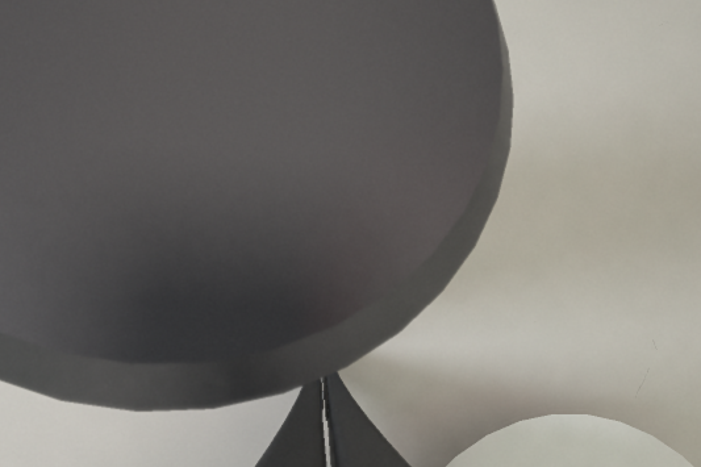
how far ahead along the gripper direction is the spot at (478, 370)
8 mm
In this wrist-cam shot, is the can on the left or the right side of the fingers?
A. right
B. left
B. left
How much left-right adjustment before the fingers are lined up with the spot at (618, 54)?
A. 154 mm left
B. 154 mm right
B. 154 mm right
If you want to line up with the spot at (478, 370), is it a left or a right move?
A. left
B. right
B. right
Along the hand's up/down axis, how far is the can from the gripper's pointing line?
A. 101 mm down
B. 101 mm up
B. 101 mm up
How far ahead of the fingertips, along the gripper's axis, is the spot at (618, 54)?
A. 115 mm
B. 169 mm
A. 115 mm
